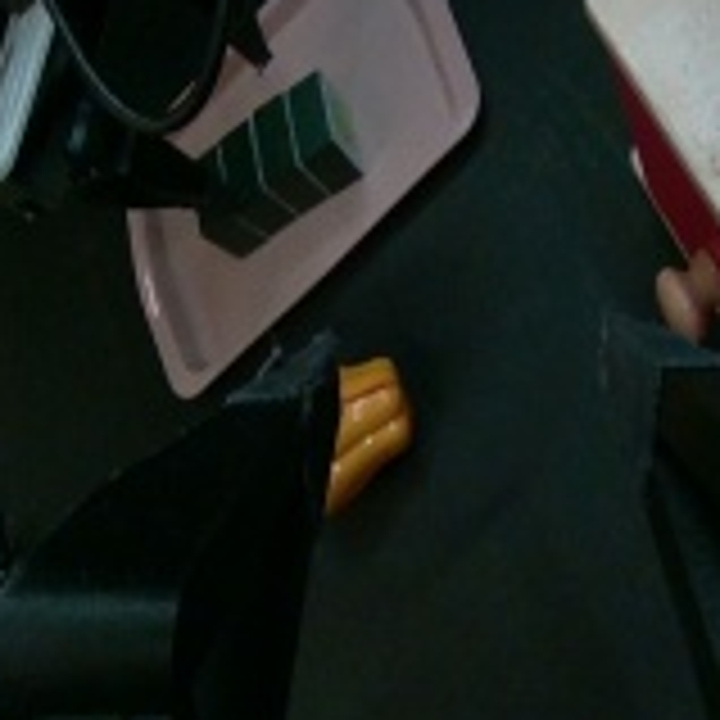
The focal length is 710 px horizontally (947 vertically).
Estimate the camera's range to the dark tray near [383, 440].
The camera can't see the dark tray from here.
